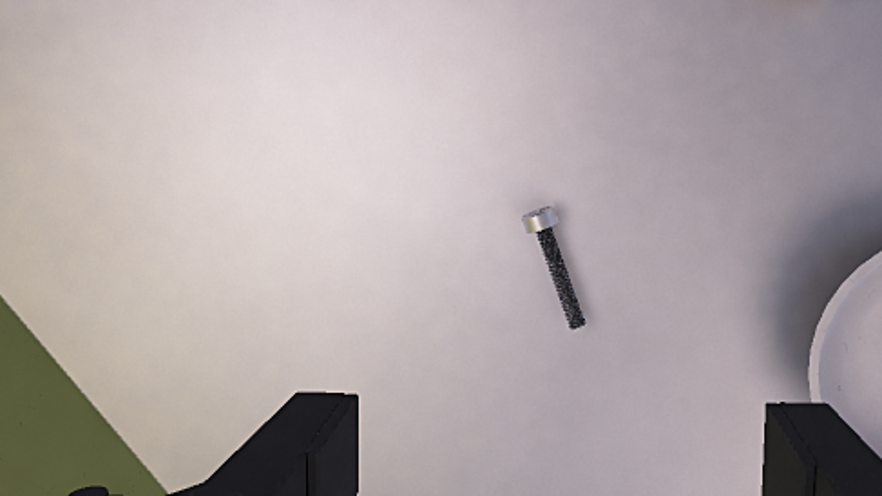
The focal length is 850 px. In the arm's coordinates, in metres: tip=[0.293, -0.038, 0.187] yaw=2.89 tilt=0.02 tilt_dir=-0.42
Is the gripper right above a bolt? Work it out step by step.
Bolt: at (555, 261)
Going straight down, the gripper lands at: (570, 269)
Gap right in the picture ≈ -0.004 m
Gap up in the picture ≈ 0.005 m
Picture right, in the arm's axes = (cos(yaw), sin(yaw)) = (cos(2.89), sin(2.89)) = (-0.969, 0.249)
Picture up, in the arm's axes = (-sin(yaw), cos(yaw)) = (-0.249, -0.969)
Move = gap right * picture right + gap up * picture up = -0.004 * (-0.969, 0.249) + 0.005 * (-0.249, -0.969) = (0.003, -0.006) m
Goal = tip + move = (0.293, -0.038) + (0.003, -0.006) = (0.296, -0.044) m
Length of the move = sqrt(0.003^2 + (-0.006)^2) = 0.007 m
Lined up (within 0.02 m)? 0.007 < 0.02, so yes
